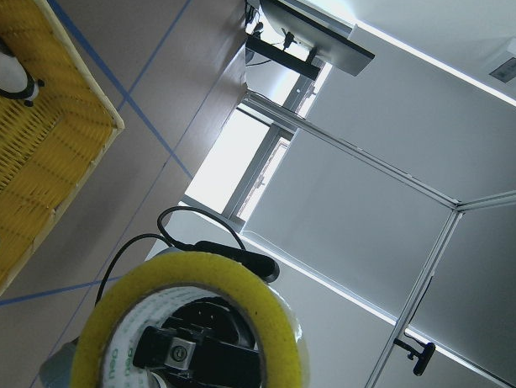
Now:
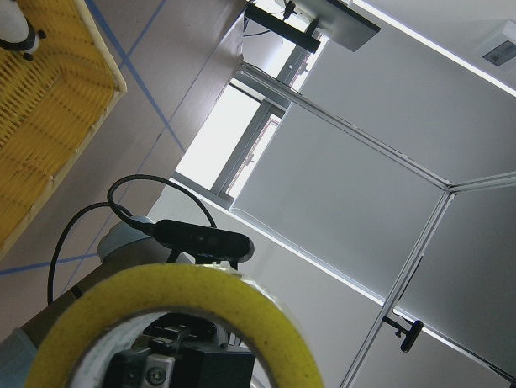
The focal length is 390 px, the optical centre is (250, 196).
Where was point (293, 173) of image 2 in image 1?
[303, 195]
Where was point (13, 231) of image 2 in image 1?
[17, 262]
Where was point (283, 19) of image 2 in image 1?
[283, 49]
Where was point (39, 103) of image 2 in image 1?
[42, 142]
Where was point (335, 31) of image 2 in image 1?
[334, 58]
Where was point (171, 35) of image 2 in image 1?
[172, 71]
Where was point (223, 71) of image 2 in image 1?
[228, 100]
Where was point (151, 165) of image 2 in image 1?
[158, 192]
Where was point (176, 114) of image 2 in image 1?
[180, 143]
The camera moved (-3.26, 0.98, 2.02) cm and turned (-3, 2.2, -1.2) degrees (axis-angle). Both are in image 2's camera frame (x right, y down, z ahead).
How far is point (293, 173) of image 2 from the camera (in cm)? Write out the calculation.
Match in image 1: (303, 195)
Lens distortion: small
Without the rotation = (303, 195) rotated by (3, -2.2, 1.2) degrees = (288, 176)
Disparity in x = 288 - 293 = -5 px, too small to triangulate
Depth ≈ 261.4 cm
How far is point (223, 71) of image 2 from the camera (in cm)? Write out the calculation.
Match in image 1: (228, 100)
Lens distortion: small
Without the rotation = (228, 100) rotated by (3, -2.2, 1.2) degrees = (215, 77)
Disparity in x = 215 - 223 = -8 px, too small to triangulate
Depth ≈ 127.7 cm
